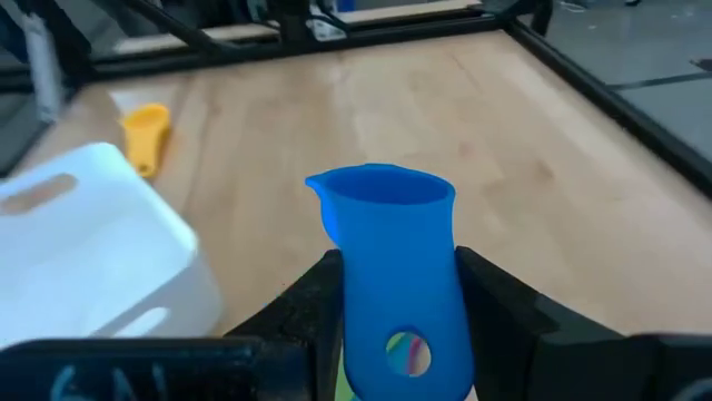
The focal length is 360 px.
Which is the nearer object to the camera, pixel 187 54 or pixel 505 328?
pixel 505 328

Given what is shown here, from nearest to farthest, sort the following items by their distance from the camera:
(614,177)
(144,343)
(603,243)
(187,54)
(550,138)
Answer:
1. (144,343)
2. (603,243)
3. (614,177)
4. (550,138)
5. (187,54)

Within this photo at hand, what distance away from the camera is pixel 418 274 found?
9.3 centimetres

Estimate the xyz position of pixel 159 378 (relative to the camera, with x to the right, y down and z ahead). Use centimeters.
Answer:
(-2.0, 1.7, 3.6)

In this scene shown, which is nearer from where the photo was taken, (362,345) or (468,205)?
(362,345)

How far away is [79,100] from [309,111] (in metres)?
0.384

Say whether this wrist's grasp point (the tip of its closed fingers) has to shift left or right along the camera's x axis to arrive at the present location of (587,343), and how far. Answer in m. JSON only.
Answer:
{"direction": "right", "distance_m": 0.021}

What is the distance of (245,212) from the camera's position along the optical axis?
0.363 metres

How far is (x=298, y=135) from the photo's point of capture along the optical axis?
1.477 feet

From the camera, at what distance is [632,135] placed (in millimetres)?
398

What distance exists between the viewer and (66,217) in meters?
0.327

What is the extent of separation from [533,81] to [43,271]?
1.991 feet

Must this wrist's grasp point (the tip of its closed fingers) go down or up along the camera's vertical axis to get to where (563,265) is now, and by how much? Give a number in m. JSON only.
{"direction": "down", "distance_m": 0.032}

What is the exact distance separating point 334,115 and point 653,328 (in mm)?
388

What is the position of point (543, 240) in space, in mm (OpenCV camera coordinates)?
(162, 32, 312)

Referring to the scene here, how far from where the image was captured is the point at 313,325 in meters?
0.063

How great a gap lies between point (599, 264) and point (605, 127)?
0.208 meters

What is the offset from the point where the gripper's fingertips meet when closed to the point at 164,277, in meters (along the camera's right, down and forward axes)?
(-0.126, 0.026, 0.105)

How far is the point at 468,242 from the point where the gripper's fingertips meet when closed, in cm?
22.5

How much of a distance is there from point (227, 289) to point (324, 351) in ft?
0.834

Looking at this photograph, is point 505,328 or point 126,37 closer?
point 505,328

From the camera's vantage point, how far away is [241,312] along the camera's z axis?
284mm

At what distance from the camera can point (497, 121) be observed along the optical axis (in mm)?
440

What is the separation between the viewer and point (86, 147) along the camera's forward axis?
316 mm

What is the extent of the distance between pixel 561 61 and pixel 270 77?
43.0 centimetres

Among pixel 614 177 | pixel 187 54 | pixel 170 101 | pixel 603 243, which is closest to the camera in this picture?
pixel 603 243

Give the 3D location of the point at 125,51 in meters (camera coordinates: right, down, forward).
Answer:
(-0.416, -0.270, 0.637)
